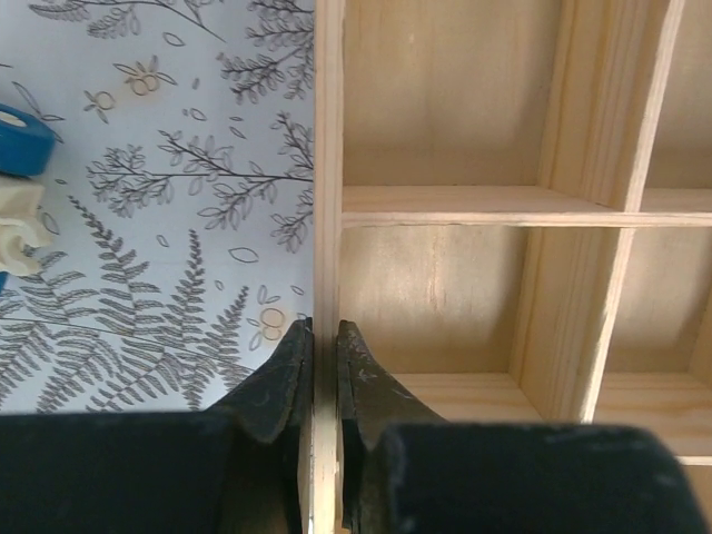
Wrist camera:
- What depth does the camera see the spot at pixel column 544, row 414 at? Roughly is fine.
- 0.16 meters
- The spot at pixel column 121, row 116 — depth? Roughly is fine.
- 0.15 meters
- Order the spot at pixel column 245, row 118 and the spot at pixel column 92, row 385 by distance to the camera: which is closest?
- The spot at pixel column 245, row 118
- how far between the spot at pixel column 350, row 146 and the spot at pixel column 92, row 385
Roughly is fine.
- 0.14 meters
